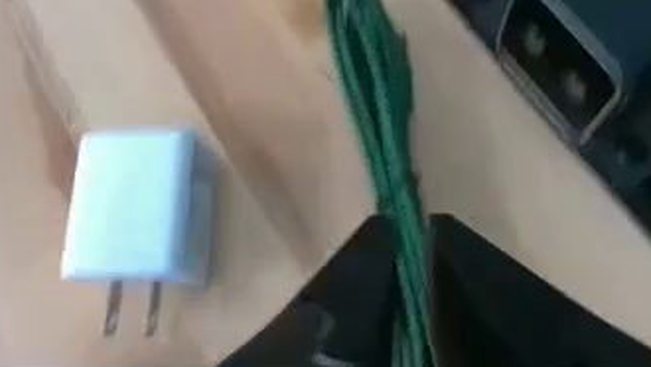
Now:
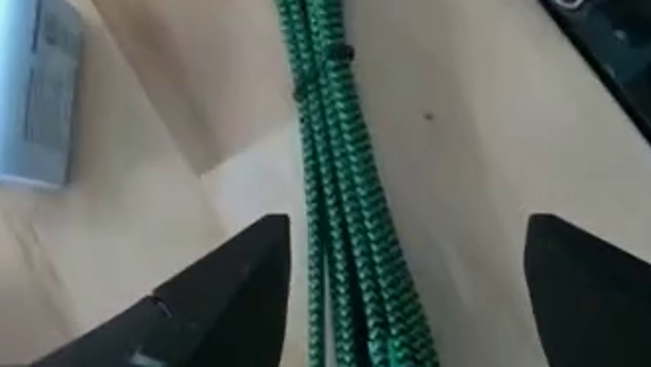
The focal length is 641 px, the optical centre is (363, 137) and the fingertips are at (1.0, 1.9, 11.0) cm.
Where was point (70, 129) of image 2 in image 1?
[210, 241]
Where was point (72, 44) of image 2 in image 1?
[209, 178]
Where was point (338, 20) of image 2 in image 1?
[405, 154]
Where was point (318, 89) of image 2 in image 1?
[394, 207]
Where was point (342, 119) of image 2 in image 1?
[412, 228]
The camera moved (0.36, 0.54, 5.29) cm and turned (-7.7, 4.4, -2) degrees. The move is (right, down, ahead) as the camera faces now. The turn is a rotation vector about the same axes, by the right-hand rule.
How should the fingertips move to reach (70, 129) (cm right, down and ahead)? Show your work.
Match in image 1: (210, 241)
Lens distortion: small
Corrected for the turn = (210, 241) rotated by (7.7, -4.4, 2) degrees = (157, 149)
Parallax in x = 157 - 70 = 87 px
Pixels from centre = 157 - 363 = -206 px
Depth = (focal length * move right - pixels from centre * move ahead) / parallax = (641 * 0.36 - (-206) * 5.29) / 87 = (230.76 - (-1089.74)) / 87 = 1320.5 / 87 = 15.2 cm
Right of the camera = (x - centre x) * depth / focal length = (70 - 363) * 15.2 / 641 = -6.9 cm
Down from the camera = (y - centre y) * depth / focal length = (129 - 137) * 15.2 / 641 = -0.2 cm
From the fingertips = (right, down, depth) - fingertips = (-6.9, -0.2, 15.2) - (1.0, 1.9, 11.0) = (-7.9, -2.1, 4.2) cm
Between the fingers? no
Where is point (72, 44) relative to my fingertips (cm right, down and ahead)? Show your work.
Match in image 1: (209, 178)
Lens distortion: small
Corrected for the turn = (209, 178) rotated by (7.7, -4.4, 2) degrees = (156, 85)
Parallax in x = 156 - 72 = 84 px
Pixels from centre = 156 - 363 = -207 px
Depth = (focal length * move right - pixels from centre * move ahead) / parallax = (641 * 0.36 - (-207) * 5.29) / 84 = (230.76 - (-1095.03)) / 84 = 1325.79 / 84 = 15.8 cm
Right of the camera = (x - centre x) * depth / focal length = (72 - 363) * 15.8 / 641 = -7.2 cm
Down from the camera = (y - centre y) * depth / focal length = (44 - 137) * 15.8 / 641 = -2.3 cm
From the fingertips = (right, down, depth) - fingertips = (-7.2, -2.3, 15.8) - (1.0, 1.9, 11.0) = (-8.2, -4.2, 4.8) cm
Between the fingers? no
